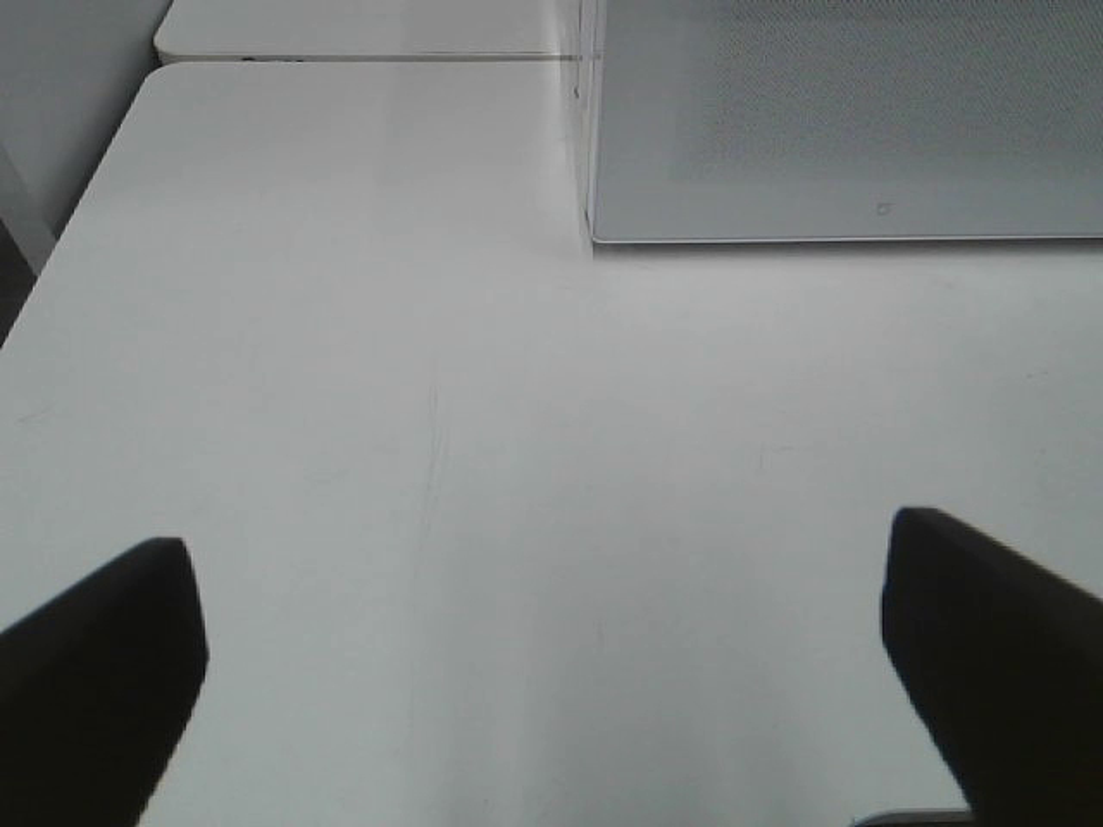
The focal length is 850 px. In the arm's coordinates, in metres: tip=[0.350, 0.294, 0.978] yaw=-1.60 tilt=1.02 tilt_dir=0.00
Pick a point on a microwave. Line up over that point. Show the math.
Microwave: pixel (733, 119)
Going straight down, the gripper lands: below the image
Error right in the image ≈ 0.100 m
Error up in the image ≈ 0.356 m
Image right, in the arm's axes = (cos(yaw), sin(yaw)) = (cos(-1.60), sin(-1.60)) = (-0.029, -1.000)
Image up, in the arm's axes = (-sin(yaw), cos(yaw)) = (1.000, -0.029)
Move = error right · image right + error up · image up = 0.100 · (-0.029, -1.000) + 0.356 · (1.000, -0.029) = (0.353, -0.110) m
Goal = tip + move = (0.350, 0.294) + (0.353, -0.110) = (0.703, 0.184) m
Distance to move = √(0.353² + (-0.110)²) = 0.370 m
Lined up to begin with (within 0.02 m)? 0.370 ≥ 0.02, so no
